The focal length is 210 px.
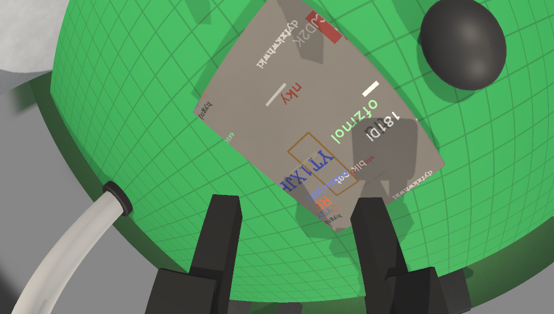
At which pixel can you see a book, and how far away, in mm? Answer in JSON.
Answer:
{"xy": [315, 114], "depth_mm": 165}

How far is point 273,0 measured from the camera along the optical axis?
126 mm

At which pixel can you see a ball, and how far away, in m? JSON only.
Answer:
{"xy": [463, 44], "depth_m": 0.071}

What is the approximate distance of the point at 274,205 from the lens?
0.822ft

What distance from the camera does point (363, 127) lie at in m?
0.159

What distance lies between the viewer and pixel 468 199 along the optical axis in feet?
0.571

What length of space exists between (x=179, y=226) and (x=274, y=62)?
33.4 cm

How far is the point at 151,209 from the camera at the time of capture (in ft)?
1.158

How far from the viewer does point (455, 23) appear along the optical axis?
6.9 cm

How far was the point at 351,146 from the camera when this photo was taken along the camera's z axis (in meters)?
0.170

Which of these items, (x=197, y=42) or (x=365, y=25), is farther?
(x=197, y=42)

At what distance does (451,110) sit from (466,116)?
0.019 meters

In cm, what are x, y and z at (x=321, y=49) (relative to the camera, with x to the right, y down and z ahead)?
(3.3, -7.9, 13.7)

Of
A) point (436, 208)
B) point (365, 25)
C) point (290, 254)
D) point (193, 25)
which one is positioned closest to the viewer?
point (365, 25)

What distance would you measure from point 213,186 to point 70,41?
1.260 feet

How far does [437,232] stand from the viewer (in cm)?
20.9

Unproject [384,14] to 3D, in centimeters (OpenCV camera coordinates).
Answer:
(8.3, -11.0, 12.2)

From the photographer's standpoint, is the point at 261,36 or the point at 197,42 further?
the point at 197,42

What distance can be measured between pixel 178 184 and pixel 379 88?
281mm
